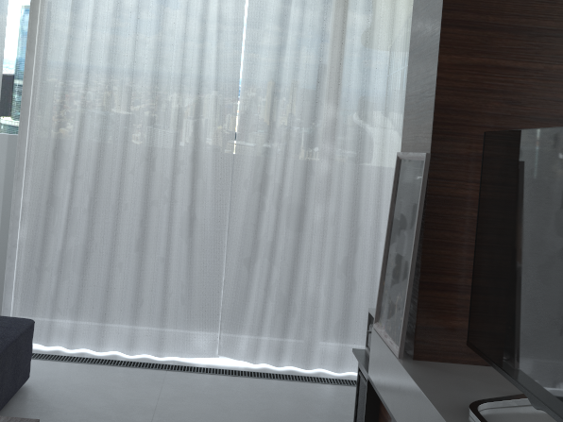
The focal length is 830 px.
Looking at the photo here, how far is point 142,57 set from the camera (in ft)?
14.6

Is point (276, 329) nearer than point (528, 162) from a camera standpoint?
No

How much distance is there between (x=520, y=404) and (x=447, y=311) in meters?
0.49

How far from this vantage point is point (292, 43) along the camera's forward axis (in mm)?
4498

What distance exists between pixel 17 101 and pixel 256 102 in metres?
1.34

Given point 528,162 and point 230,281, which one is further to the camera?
point 230,281

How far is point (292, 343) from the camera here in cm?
461

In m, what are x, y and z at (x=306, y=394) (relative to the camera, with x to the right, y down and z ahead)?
(0.12, 0.89, 4.18)

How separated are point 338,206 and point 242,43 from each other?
1.03 m

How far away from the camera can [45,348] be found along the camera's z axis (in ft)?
14.8

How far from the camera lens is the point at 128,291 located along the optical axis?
4.53m

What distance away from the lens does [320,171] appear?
4.55m

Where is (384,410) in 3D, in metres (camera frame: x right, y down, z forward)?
(0.39, 0.76, 3.31)

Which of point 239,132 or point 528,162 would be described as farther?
point 239,132

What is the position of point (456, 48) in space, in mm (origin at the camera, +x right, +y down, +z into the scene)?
(596, -553, 2831)

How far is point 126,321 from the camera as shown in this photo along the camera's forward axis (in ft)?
14.9

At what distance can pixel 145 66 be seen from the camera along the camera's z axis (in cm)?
447

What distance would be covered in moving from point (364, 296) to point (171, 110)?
1.45 m

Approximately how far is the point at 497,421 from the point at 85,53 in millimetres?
3030

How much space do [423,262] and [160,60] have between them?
2118 millimetres

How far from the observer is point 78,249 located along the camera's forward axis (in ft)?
14.8
